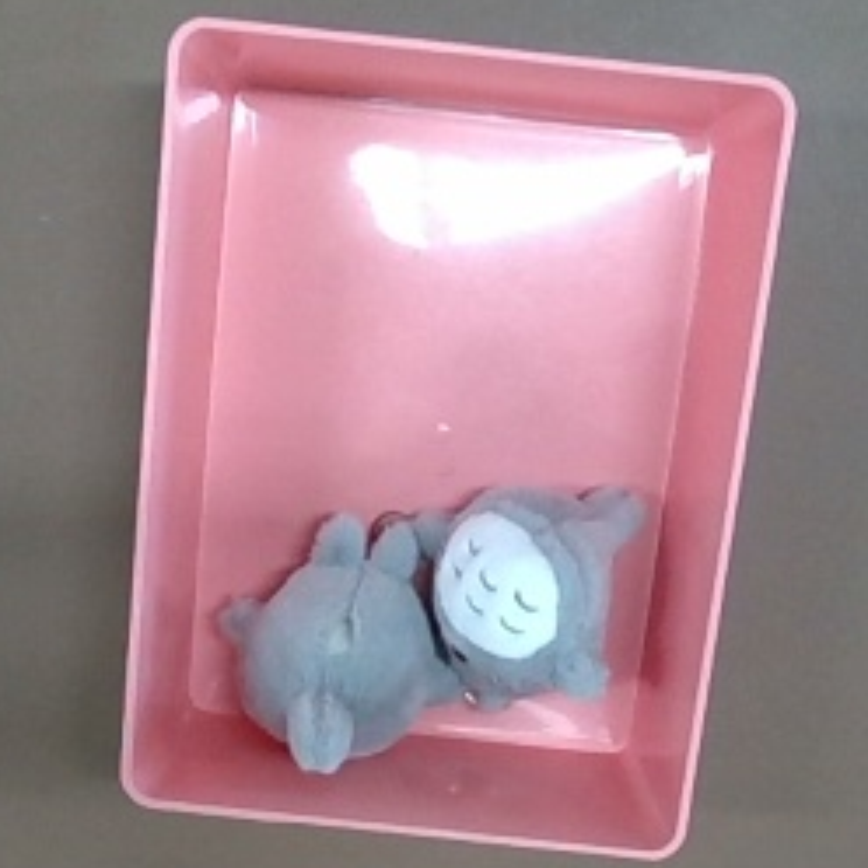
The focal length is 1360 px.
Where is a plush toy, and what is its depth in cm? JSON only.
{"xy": [341, 656], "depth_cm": 59.4}
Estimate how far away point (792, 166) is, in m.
0.612
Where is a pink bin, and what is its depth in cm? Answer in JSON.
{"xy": [456, 271], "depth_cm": 62.6}
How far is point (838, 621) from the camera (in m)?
0.656
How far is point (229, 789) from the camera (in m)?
0.594
